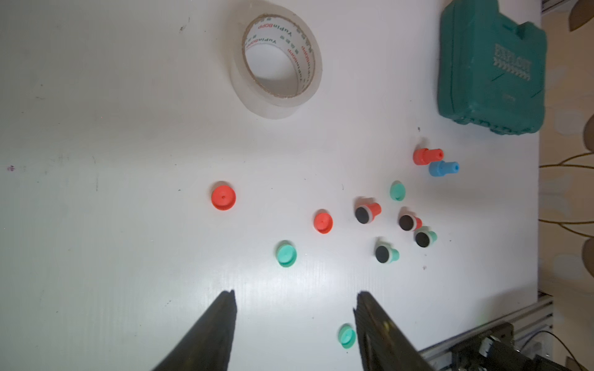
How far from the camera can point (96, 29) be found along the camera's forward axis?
0.196m

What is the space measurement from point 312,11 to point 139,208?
1.014 ft

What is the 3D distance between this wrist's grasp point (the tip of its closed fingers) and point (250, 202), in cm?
16.6

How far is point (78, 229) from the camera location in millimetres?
192

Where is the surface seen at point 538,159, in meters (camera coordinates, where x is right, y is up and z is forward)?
(0.593, 0.058, 0.505)

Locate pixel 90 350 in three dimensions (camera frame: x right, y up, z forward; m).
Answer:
(-0.194, -0.146, 0.195)

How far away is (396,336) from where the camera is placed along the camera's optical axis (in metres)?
0.067

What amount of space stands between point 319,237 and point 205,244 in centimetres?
14.3

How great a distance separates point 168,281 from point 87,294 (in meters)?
0.066

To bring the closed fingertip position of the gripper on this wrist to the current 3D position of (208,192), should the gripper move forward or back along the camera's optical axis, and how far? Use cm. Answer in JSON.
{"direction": "forward", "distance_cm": 13.7}

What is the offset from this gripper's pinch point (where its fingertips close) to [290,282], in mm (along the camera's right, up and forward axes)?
(-8, -68, 174)

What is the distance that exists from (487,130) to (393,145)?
0.259 metres

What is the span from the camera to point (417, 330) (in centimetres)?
35.6

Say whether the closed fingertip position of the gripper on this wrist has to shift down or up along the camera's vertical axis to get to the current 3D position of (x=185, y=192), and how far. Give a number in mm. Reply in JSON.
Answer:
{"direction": "up", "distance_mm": 43}

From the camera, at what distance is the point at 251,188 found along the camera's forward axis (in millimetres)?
250

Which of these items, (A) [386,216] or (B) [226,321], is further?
(A) [386,216]

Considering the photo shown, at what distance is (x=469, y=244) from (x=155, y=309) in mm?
524

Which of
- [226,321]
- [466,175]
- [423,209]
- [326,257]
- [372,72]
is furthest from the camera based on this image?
[466,175]

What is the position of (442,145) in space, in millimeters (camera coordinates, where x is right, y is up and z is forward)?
(267, 67, 377)

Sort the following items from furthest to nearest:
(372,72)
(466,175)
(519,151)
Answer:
(519,151), (466,175), (372,72)

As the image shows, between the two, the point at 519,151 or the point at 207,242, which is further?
the point at 519,151

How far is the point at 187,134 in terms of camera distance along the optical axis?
8.83 inches

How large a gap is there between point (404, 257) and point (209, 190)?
0.317 m

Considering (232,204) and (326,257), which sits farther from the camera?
(326,257)

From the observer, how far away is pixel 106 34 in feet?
0.652

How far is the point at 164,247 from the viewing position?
0.217 m

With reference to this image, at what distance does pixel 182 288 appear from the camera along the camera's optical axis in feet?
0.732
